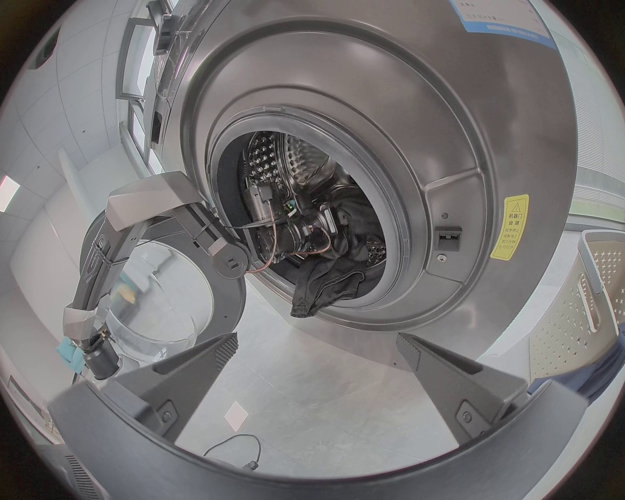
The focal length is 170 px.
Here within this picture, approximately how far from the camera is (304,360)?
530 mm

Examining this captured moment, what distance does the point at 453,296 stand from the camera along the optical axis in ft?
0.46

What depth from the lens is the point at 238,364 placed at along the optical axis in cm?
60.1

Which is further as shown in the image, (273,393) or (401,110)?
(273,393)

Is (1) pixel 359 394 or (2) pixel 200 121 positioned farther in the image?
(1) pixel 359 394

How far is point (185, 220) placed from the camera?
0.20 metres

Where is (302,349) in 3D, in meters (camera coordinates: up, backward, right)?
(-0.372, -0.567, -0.037)

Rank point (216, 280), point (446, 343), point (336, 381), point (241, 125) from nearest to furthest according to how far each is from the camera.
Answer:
point (241, 125)
point (446, 343)
point (216, 280)
point (336, 381)

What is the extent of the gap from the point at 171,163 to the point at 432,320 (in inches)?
21.18

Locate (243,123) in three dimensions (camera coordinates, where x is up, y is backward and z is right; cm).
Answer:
(12.3, -13.4, -6.8)

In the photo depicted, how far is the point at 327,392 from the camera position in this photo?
0.41m

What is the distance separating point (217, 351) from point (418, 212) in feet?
0.53

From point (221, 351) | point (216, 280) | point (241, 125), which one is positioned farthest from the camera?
point (216, 280)

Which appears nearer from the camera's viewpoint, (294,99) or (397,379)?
(294,99)

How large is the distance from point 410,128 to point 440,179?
0.04 meters

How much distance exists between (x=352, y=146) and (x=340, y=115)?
0.96 inches

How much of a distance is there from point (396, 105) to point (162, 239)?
413mm

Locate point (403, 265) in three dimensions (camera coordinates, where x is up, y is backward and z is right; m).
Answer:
(-0.016, -0.154, 0.090)

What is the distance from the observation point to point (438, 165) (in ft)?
0.28

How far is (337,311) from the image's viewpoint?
1.076 ft

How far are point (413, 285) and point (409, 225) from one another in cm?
8.0

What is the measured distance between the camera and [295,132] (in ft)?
0.39

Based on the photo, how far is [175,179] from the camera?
19.5 centimetres
